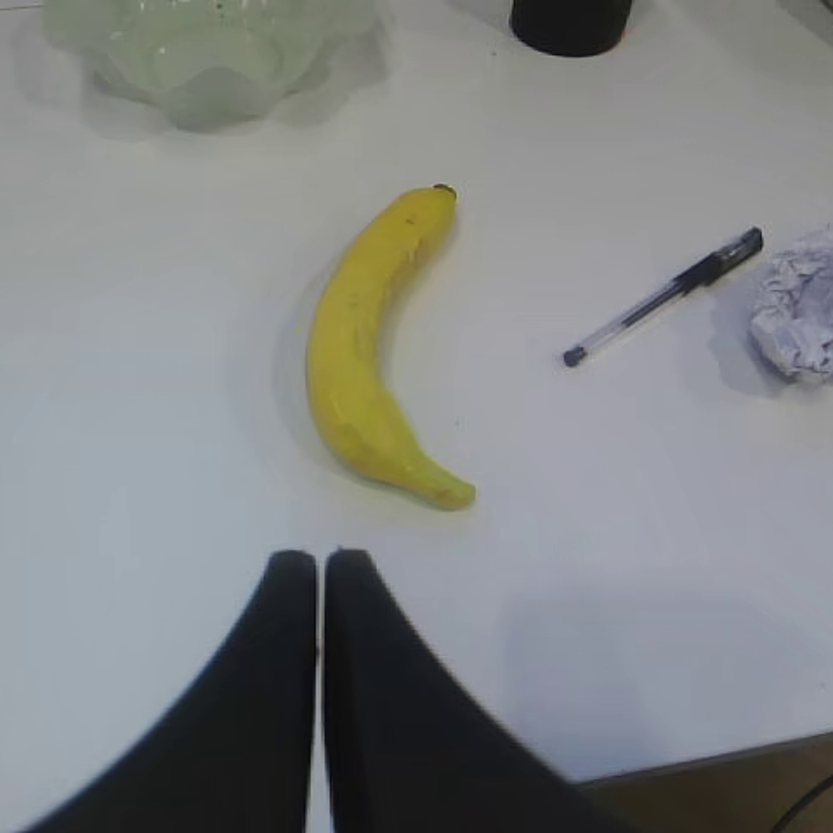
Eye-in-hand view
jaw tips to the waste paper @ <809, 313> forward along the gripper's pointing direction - 30 centimetres
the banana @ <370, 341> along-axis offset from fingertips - 28 centimetres
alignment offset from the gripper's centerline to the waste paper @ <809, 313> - 24 centimetres to the right; 4 centimetres down
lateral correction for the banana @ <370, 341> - right
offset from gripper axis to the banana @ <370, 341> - 3 centimetres to the right; 5 centimetres down
